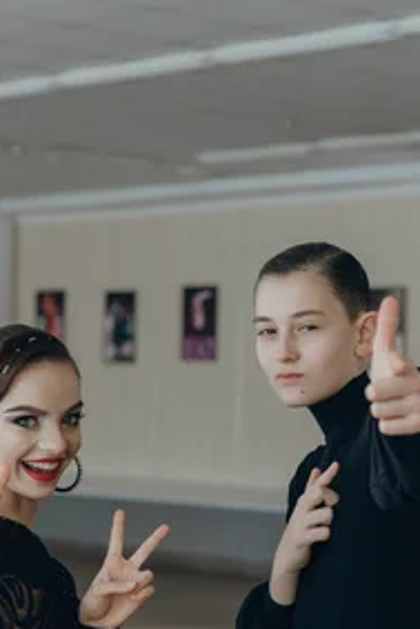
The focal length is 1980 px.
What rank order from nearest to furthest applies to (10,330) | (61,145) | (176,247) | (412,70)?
(10,330) → (412,70) → (61,145) → (176,247)

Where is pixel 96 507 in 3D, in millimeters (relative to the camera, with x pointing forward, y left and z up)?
(18209, 1044, -1779)

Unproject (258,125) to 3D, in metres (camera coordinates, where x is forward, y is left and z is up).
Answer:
(13.29, -0.33, 1.26)

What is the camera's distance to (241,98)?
12.0 metres

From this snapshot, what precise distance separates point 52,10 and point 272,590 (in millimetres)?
6835

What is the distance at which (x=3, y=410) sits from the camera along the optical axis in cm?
270

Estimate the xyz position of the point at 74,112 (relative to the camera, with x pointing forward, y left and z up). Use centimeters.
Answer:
(1278, 87, 129)

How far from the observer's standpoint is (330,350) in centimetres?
283

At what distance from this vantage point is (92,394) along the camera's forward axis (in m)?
18.6

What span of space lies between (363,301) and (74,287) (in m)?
16.1

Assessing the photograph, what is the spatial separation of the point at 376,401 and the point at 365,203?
13.5 metres

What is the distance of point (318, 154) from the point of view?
14.6 m

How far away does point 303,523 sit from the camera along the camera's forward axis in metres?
2.80

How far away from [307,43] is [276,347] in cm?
734

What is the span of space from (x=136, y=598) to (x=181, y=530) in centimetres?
1444

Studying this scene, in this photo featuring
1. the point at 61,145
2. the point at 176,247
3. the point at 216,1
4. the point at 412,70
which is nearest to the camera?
the point at 216,1

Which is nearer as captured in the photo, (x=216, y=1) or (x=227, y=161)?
(x=216, y=1)

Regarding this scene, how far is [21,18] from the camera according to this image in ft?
31.6

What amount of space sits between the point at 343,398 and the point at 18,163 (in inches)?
518

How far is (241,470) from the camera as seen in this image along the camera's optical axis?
17005 mm

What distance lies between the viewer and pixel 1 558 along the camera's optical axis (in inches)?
104

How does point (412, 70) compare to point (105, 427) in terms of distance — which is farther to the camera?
point (105, 427)

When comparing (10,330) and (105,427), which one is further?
(105,427)
